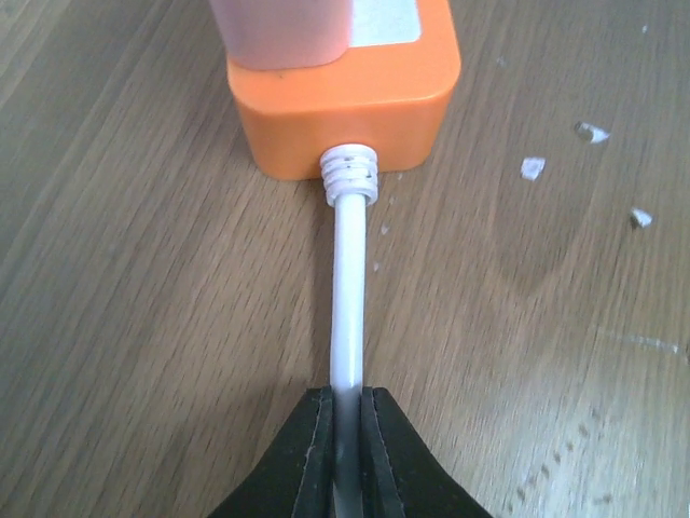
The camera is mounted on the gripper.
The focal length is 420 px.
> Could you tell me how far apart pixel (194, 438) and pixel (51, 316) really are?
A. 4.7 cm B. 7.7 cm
A
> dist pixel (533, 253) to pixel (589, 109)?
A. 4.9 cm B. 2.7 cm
A
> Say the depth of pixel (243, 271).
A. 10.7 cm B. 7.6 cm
A
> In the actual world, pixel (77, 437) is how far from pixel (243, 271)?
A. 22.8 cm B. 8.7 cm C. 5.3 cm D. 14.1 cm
C
